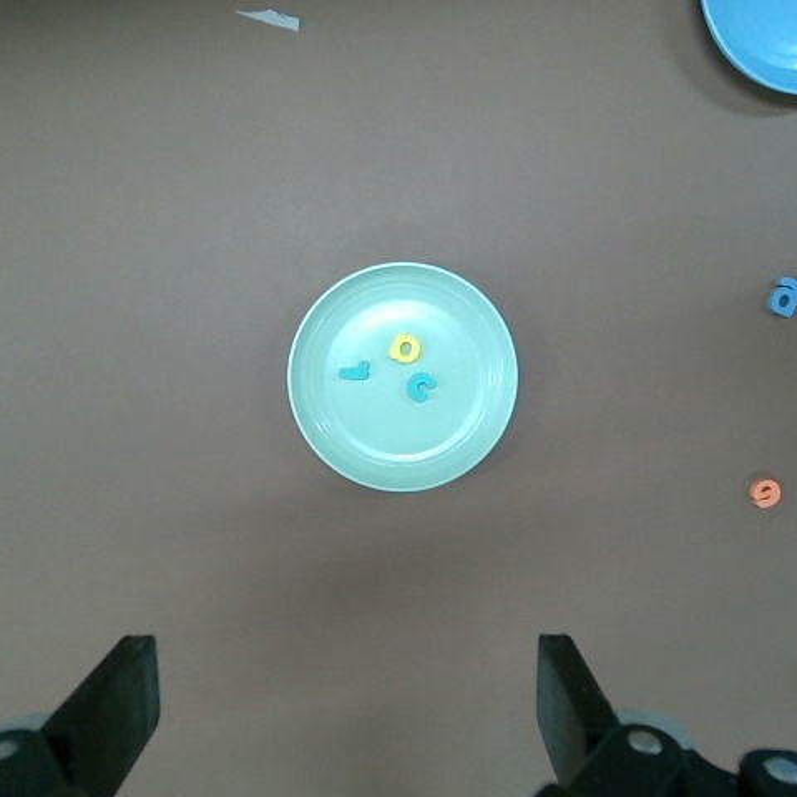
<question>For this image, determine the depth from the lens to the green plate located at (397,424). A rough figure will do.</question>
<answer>58 cm</answer>
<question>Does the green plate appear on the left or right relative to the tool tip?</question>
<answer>right</answer>
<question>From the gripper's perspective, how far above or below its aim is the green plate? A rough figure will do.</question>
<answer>up by 1 cm</answer>
